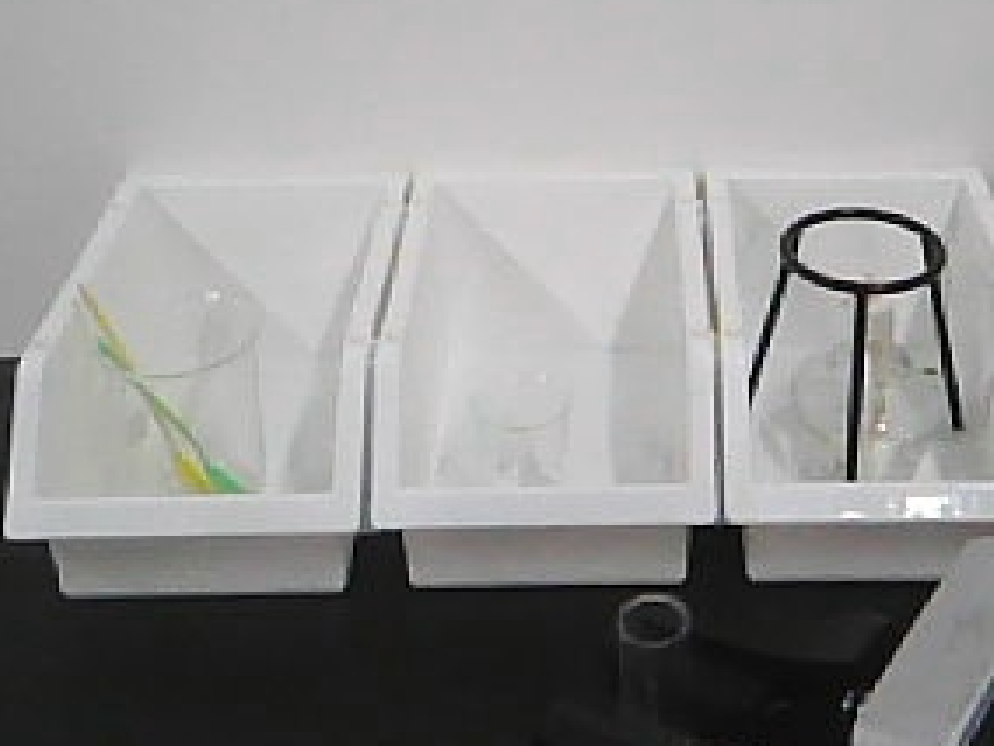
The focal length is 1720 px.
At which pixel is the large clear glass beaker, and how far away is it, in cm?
(190, 355), 95.7 cm
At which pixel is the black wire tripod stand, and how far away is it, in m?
(866, 253), 0.957 m
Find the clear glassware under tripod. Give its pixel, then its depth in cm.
(799, 415), 92.0 cm
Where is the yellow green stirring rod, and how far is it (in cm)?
(201, 467), 86.2 cm
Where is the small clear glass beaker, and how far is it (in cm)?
(530, 411), 91.7 cm
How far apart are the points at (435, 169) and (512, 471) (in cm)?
17.4
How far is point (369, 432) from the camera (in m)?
0.772
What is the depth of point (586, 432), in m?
0.912
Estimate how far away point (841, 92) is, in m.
0.935
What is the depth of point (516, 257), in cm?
95.9
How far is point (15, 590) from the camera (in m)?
0.814
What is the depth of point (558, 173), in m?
0.947
